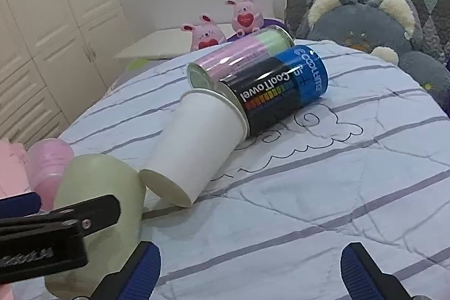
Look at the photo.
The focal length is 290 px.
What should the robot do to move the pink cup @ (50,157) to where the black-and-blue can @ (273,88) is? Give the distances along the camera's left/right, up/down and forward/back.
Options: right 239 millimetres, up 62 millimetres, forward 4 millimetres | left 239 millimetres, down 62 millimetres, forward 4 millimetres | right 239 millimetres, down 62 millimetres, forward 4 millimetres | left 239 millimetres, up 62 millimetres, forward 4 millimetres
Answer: right 239 millimetres, up 62 millimetres, forward 4 millimetres
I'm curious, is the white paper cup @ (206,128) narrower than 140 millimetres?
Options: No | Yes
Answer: Yes
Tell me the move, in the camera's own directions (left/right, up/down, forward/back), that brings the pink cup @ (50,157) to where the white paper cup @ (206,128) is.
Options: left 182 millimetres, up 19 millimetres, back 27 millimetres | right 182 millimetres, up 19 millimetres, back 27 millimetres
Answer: right 182 millimetres, up 19 millimetres, back 27 millimetres
